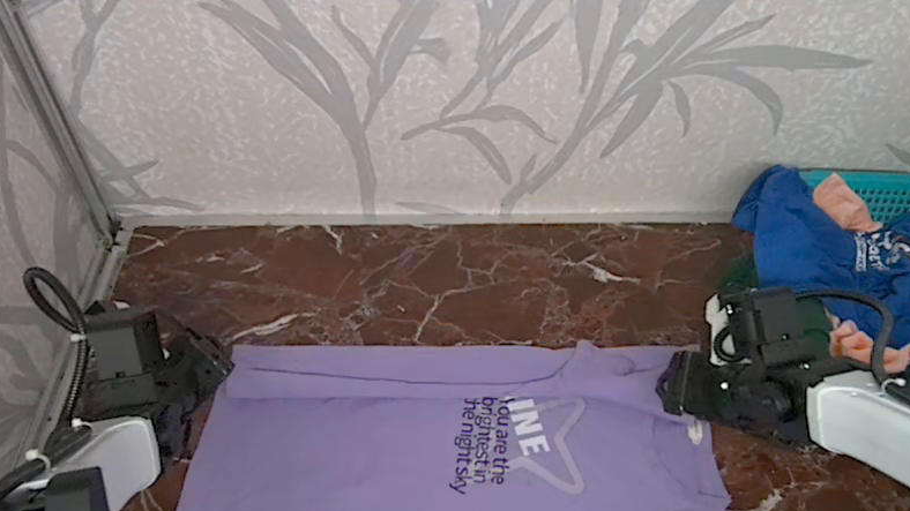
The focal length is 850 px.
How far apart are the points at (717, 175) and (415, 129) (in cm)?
44.7
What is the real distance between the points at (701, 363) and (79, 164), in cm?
86.2
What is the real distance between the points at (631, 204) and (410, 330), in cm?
40.1
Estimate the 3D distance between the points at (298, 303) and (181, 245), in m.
0.220
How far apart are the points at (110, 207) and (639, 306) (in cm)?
78.3
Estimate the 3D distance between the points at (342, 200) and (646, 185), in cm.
44.8
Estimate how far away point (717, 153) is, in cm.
121.0
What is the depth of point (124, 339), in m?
0.745
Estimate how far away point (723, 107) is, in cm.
114.8
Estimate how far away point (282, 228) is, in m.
1.246
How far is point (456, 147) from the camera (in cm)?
118.8
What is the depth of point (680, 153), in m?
1.206
